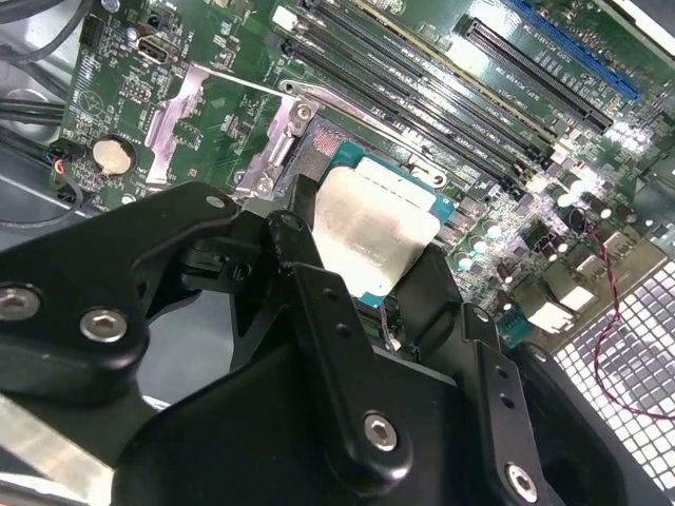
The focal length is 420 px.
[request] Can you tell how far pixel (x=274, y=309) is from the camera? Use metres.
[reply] About 0.092 metres
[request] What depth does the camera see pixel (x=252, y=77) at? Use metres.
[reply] About 0.207 metres
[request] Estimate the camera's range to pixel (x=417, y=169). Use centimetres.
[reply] About 22.5 centimetres
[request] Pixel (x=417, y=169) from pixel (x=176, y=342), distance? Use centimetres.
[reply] About 18.2 centimetres
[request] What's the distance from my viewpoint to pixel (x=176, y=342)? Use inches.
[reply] About 10.4 inches
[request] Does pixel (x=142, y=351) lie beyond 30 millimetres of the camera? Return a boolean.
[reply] True
